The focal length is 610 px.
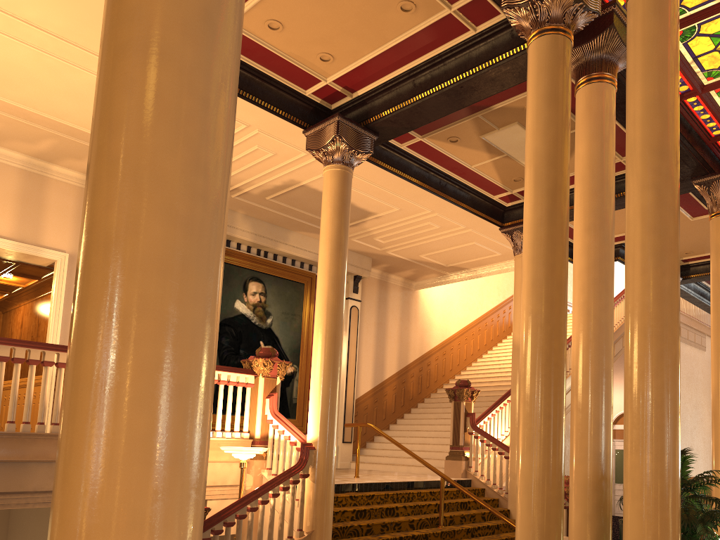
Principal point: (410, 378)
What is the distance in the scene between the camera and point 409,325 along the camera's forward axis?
15808 millimetres

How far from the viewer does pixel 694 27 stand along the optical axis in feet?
19.4

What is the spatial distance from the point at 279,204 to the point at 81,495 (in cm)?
1036

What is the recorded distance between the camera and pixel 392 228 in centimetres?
1194

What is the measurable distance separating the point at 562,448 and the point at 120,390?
3.62 meters

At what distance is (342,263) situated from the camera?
7.25 m

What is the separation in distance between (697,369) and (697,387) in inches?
24.9

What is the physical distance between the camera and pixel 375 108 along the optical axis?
7.26m

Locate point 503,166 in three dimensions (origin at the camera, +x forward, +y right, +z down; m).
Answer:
(9.00, 1.36, -3.12)

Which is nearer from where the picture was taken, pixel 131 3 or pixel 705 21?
pixel 131 3

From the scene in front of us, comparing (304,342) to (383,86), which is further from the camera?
(304,342)

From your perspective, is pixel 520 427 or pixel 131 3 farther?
pixel 520 427

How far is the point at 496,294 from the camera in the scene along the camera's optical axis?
61.8 feet

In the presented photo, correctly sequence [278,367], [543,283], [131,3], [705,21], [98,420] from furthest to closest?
[278,367] > [705,21] > [543,283] > [131,3] > [98,420]

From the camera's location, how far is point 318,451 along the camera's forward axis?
695cm

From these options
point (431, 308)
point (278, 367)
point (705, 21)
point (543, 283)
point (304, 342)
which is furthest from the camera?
point (431, 308)

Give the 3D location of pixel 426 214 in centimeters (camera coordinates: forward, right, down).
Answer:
(1124, 29, -303)

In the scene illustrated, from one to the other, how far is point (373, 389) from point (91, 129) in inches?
520

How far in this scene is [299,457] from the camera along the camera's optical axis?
6852 mm

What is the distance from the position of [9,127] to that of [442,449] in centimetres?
920

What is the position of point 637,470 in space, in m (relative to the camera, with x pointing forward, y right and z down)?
(3.94, 1.49, 0.59)

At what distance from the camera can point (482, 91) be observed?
259 inches

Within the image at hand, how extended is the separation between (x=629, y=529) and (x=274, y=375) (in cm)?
528
